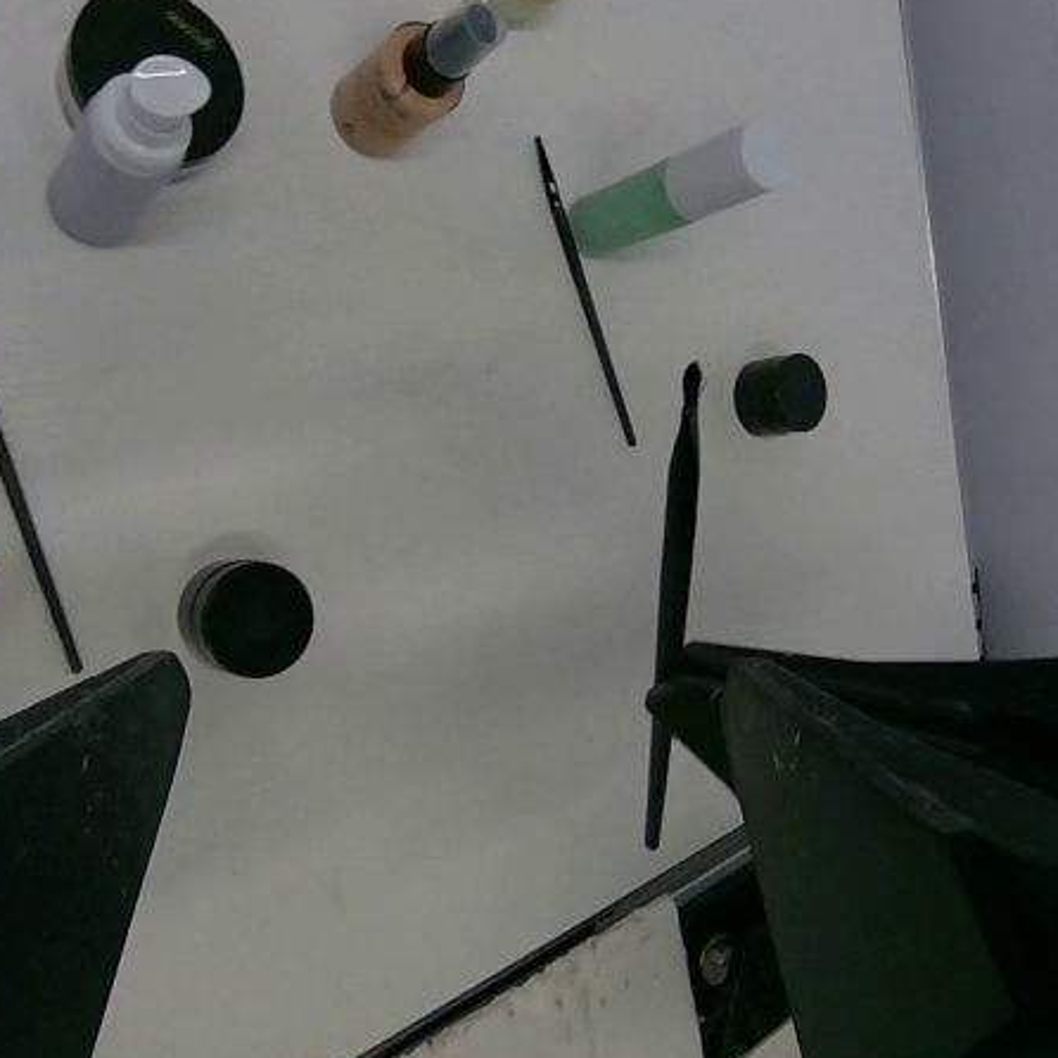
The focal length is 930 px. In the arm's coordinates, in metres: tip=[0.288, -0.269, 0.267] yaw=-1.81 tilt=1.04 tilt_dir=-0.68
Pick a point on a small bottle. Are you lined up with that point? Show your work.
Small bottle: at (131, 138)
Spot straight below the gripper: (93, 619)
Error right in the picture: about -0.012 m (measured parallel to the ground, though from here the point appears right of the landing spot)
Error up in the picture: about 0.144 m
Picture right, in the arm's axes = (cos(yaw), sin(yaw)) = (cos(-1.81), sin(-1.81)) = (-0.237, -0.972)
Picture up, in the arm's axes = (-sin(yaw), cos(yaw)) = (0.972, -0.237)
Move = error right * picture right + error up * picture up = -0.012 * (-0.237, -0.972) + 0.144 * (0.972, -0.237) = (0.143, -0.022) m
Target = tip + move = (0.288, -0.269) + (0.143, -0.022) = (0.431, -0.291) m
Distance to move = sqrt(0.143^2 + (-0.022)^2) = 0.145 m
Lined up (within 0.02 m)? 0.145 >= 0.02, so no
